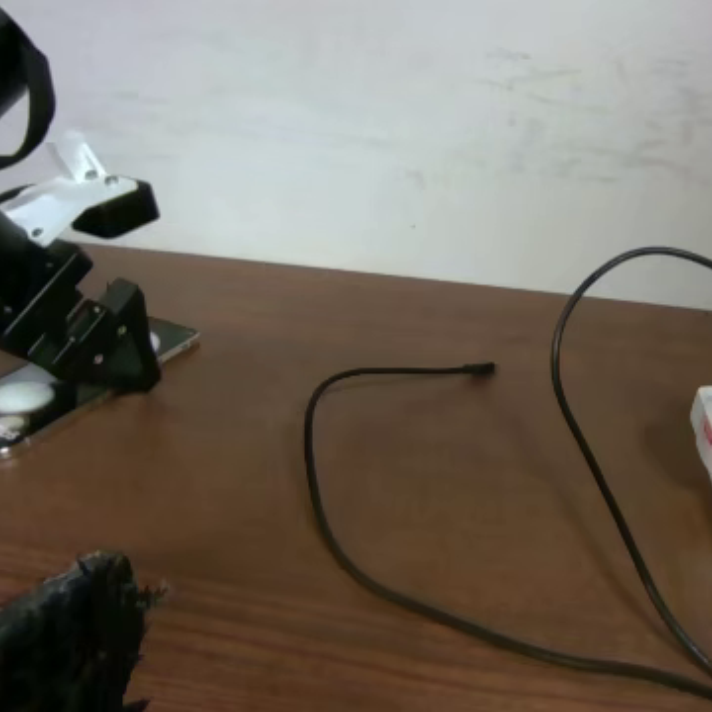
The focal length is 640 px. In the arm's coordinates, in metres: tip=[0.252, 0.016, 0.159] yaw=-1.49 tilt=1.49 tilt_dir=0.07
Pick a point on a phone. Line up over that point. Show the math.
Phone: pixel (8, 412)
Where the gripper would land: below the picture
Gap right in the picture ≈ -0.264 m
Gap up in the picture ≈ 0.260 m
Picture right, in the arm's axes = (cos(yaw), sin(yaw)) = (cos(-1.49), sin(-1.49)) = (0.081, -0.997)
Picture up, in the arm's axes = (-sin(yaw), cos(yaw)) = (0.997, 0.081)
Move = gap right · picture right + gap up · picture up = -0.264 · (0.081, -0.997) + 0.260 · (0.997, 0.081) = (0.238, 0.284) m
Goal = tip + move = (0.252, 0.016) + (0.238, 0.284) = (0.490, 0.300) m
Length of the move = √(0.238² + 0.284²) = 0.371 m
Lined up already (within 0.02 m)? 0.371 ≥ 0.02, so no
